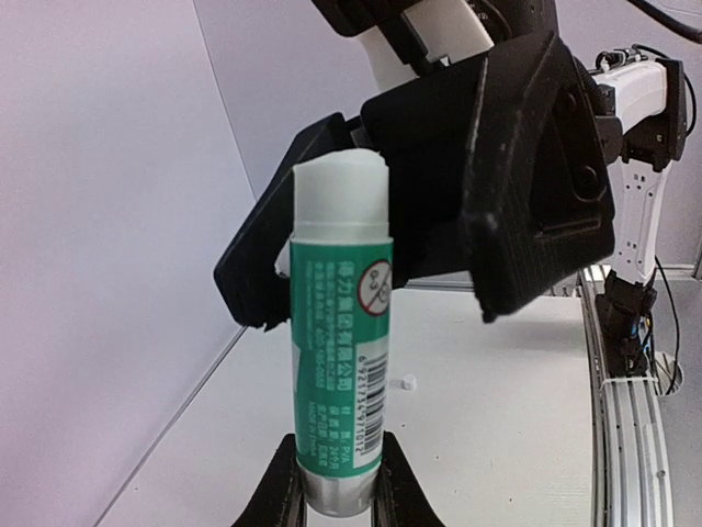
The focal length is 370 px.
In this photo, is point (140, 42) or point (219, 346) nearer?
point (140, 42)

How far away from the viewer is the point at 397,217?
0.14 meters

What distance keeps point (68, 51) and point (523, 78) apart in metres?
0.66

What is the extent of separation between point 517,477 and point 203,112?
86.3cm

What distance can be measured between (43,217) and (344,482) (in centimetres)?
56.9

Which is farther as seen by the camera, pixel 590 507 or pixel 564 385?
pixel 564 385

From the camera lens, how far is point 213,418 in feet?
2.03

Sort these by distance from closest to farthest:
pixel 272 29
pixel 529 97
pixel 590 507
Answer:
1. pixel 529 97
2. pixel 590 507
3. pixel 272 29

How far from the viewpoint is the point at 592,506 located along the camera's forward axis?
0.33 m

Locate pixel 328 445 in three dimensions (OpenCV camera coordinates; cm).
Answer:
(-0.3, 3.8, 6.9)

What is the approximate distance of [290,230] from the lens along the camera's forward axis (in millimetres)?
95

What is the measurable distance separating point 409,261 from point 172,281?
63.0cm

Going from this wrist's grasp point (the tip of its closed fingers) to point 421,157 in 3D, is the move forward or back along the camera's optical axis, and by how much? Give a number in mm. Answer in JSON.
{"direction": "forward", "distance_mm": 29}

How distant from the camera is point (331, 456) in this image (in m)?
0.07

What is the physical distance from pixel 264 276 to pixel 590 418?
0.58 metres

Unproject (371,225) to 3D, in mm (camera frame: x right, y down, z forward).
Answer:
(5, -5, 62)

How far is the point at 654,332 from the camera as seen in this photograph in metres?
0.51

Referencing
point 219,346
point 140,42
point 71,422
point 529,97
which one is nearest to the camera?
point 529,97

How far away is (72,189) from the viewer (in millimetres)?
466

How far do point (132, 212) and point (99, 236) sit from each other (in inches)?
3.11

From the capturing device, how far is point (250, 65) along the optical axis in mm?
696

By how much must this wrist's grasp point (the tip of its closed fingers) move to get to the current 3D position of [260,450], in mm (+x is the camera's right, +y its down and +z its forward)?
(-131, 261, 451)

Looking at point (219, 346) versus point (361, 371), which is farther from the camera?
point (219, 346)

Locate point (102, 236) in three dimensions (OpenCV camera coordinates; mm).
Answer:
(-385, -34, 520)

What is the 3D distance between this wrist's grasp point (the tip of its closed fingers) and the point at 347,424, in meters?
0.03

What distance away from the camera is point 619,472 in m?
0.35

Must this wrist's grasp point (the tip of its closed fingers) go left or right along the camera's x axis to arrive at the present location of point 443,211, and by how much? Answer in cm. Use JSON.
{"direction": "right", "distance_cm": 3.6}
